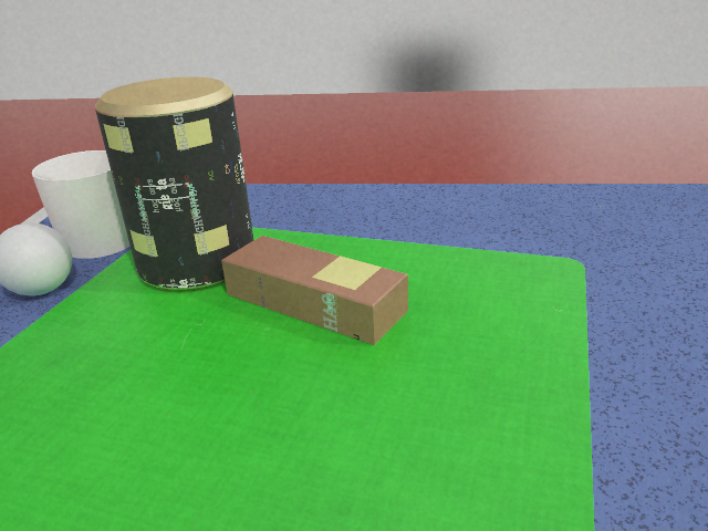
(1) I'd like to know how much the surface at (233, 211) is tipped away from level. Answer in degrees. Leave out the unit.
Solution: 90
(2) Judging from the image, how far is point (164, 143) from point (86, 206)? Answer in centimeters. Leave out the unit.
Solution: 10
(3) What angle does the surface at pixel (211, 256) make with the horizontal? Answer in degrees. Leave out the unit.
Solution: 90
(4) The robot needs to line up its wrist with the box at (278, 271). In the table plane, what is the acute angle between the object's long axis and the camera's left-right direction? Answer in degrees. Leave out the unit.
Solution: 33
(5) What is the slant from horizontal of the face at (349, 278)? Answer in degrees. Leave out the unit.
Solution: 0
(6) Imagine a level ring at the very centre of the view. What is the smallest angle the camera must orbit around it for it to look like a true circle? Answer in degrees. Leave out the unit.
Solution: 61
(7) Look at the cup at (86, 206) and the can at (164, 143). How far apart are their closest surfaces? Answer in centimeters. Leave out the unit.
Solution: 2
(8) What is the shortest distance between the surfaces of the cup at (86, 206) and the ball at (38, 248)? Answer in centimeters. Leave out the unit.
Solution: 2
